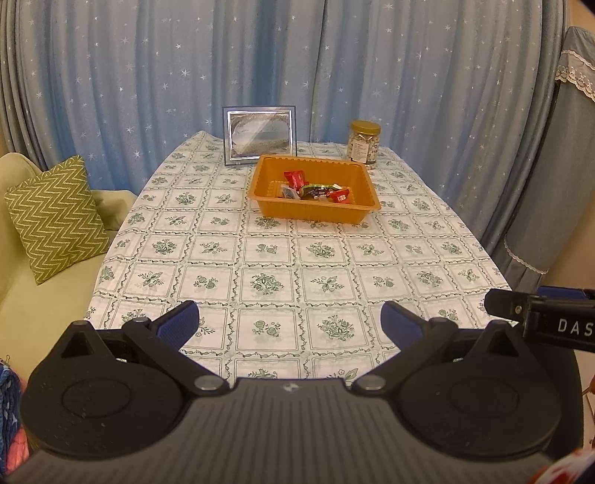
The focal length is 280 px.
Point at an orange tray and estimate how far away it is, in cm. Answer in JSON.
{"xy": [352, 175], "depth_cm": 69.9}
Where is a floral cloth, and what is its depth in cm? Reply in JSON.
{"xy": [290, 298], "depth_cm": 42.6}
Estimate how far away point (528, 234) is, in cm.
102.8
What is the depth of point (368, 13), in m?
0.751
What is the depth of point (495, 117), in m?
1.023
